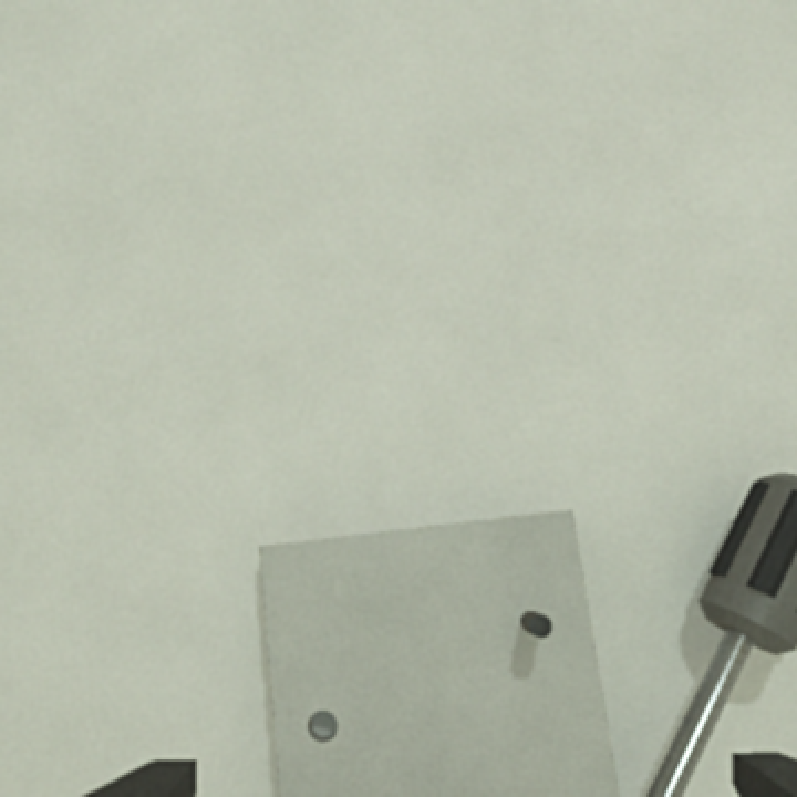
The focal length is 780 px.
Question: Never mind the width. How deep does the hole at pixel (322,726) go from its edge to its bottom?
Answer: about 0.007 m

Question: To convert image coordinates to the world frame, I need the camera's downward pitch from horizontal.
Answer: about 78°

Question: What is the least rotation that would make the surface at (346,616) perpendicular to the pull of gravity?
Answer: about 0°

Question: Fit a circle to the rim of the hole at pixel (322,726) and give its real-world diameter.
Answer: about 0.008 m

